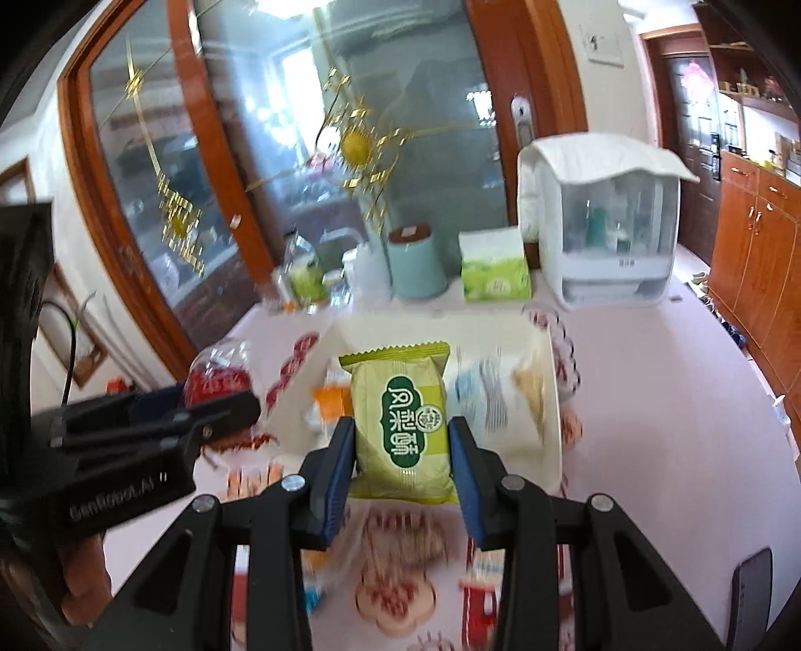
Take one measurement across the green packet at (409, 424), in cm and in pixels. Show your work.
Physical size ≈ 3.4 cm
Edge pixels: (356, 429), (446, 422)
Apparent size = √((446 - 356)² + (429 - 422)²) = 90 px
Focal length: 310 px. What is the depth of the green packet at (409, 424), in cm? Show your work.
Distance = focal length · physical size / apparent size = 310 · 3.4 / 90 = 11.7 cm
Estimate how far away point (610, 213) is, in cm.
37.3
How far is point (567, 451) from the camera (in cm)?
30.1
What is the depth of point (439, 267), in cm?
59.8
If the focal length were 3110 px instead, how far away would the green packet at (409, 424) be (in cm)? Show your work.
Distance = focal length · physical size / apparent size = 3110 · 3.4 / 90 = 117.5 cm
